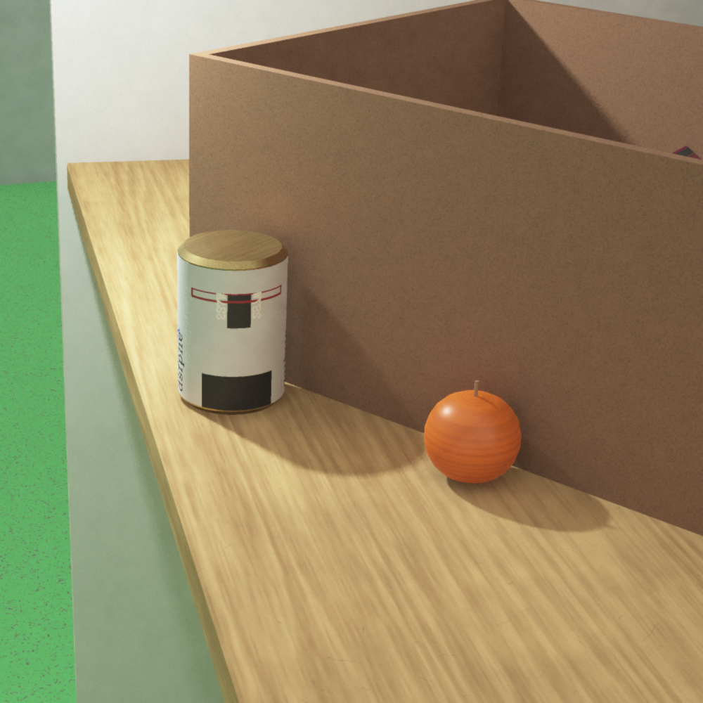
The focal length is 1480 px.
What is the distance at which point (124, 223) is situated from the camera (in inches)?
54.28

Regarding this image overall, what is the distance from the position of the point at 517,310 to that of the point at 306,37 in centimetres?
31.6

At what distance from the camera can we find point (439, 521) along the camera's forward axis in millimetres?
879

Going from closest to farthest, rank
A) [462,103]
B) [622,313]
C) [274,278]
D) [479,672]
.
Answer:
1. [479,672]
2. [622,313]
3. [274,278]
4. [462,103]

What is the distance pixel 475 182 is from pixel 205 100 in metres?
0.227

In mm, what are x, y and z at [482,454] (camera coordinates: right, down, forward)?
(79, 62, 894)

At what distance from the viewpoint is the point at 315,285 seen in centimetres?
101.3

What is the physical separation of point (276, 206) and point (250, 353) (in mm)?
106

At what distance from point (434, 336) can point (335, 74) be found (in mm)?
285

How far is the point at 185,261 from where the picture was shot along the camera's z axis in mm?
972

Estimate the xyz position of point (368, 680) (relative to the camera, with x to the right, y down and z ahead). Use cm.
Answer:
(0.8, 16.2, 72.8)

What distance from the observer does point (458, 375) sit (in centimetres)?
95.7

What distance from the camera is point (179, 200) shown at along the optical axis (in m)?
1.451

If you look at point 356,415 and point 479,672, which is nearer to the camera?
point 479,672

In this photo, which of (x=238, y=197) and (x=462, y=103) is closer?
(x=238, y=197)

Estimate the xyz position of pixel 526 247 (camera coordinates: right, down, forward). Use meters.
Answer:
(0.106, -0.063, 0.895)

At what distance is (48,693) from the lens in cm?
193.5

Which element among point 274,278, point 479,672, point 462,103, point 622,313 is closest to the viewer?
point 479,672

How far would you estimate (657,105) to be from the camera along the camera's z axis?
1.245 meters

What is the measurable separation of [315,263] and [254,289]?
0.058 metres

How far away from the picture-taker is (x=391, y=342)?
0.984 metres

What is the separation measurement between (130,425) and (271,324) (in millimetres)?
743
